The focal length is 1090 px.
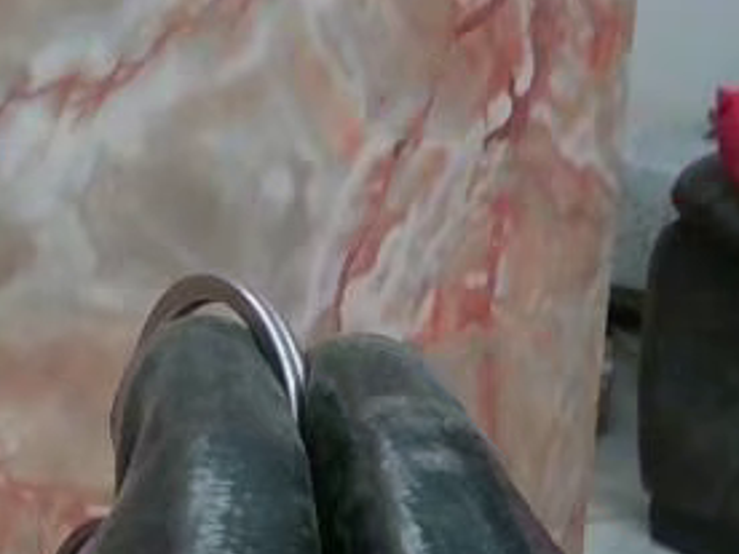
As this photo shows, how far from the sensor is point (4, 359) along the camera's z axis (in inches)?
18.08

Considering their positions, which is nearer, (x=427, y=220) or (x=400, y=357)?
(x=400, y=357)

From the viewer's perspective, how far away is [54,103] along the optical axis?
45.1 cm

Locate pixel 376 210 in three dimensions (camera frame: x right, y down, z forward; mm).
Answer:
(1, -39, 643)

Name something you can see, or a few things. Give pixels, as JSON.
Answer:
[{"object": "metal key ring", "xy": [215, 309]}]

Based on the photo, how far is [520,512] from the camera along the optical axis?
7.0 centimetres

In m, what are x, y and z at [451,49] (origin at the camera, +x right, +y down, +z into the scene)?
(0.046, -0.136, 0.666)

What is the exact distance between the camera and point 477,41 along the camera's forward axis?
684mm

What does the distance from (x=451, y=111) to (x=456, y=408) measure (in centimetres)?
61.0

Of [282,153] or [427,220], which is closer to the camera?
[282,153]

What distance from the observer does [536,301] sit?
0.811 meters

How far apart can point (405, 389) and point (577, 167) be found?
2.459 feet

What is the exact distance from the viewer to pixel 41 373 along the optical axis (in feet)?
1.566

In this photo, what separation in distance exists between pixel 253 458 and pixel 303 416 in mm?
15

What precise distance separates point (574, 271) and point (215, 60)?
0.406 m

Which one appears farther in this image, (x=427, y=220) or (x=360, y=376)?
(x=427, y=220)

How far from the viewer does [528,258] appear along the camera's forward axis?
0.788 meters

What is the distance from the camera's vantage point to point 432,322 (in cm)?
71.3
